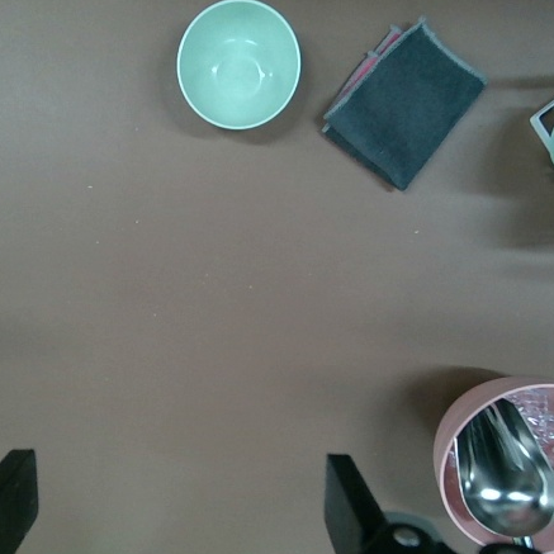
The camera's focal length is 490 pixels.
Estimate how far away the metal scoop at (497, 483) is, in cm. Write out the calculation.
True size: about 9.8 cm
Endpoints: (465, 503), (544, 456)
Size in the image = sqrt((544 - 465)^2 + (503 - 456)^2) = 92 px
Distance from the camera = focal length * true size / size in the image = 490 * 9.8 / 92 = 52.2 cm
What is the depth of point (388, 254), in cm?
56.1
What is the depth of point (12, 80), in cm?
54.1
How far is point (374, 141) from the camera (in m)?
0.52
